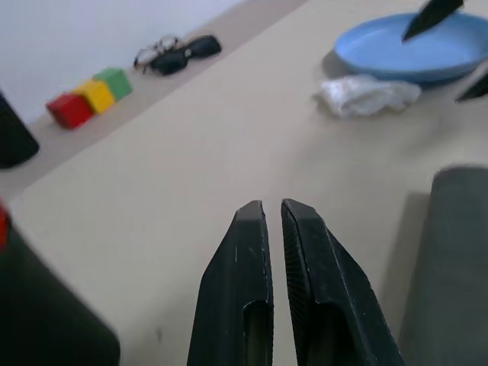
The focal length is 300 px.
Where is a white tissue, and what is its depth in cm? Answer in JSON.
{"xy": [356, 94], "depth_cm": 33.3}
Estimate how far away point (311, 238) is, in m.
0.072
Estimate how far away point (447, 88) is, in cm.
31.2
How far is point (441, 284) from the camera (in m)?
0.164
